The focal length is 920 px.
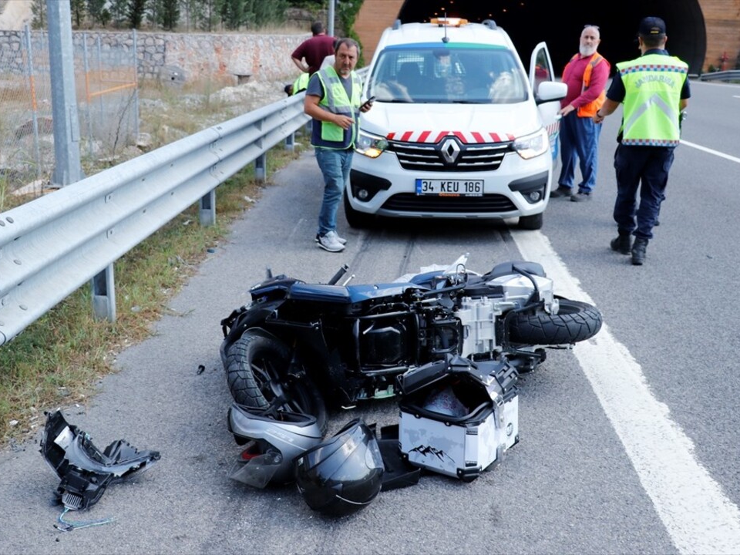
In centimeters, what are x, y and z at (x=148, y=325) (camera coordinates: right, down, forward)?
(-143, 31, 593)

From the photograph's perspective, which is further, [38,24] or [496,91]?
[38,24]

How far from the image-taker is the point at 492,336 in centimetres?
494

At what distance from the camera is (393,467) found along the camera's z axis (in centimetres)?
400

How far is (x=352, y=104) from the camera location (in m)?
8.23

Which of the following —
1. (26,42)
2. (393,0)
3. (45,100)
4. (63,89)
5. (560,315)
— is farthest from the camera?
(393,0)

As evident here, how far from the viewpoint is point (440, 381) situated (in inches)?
160

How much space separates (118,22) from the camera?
28819 millimetres

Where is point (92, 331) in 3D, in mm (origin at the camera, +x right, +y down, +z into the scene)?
(-1665, 322, 5504)

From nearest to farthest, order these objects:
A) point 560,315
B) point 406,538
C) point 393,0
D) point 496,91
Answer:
point 406,538, point 560,315, point 496,91, point 393,0

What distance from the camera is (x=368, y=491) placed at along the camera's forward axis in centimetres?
362

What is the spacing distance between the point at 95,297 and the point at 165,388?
1.15m

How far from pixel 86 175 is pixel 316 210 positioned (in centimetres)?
250

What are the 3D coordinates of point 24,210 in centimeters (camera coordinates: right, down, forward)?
(-170, -33, 449)

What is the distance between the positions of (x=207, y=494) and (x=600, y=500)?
1608 mm

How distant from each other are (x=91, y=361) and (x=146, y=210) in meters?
1.68

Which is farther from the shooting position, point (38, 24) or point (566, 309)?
point (38, 24)

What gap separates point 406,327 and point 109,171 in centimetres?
239

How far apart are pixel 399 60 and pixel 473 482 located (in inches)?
270

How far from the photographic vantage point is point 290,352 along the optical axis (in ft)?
14.9

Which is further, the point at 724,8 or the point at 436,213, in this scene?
the point at 724,8

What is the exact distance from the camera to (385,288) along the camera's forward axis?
4533 millimetres

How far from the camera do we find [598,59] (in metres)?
11.0
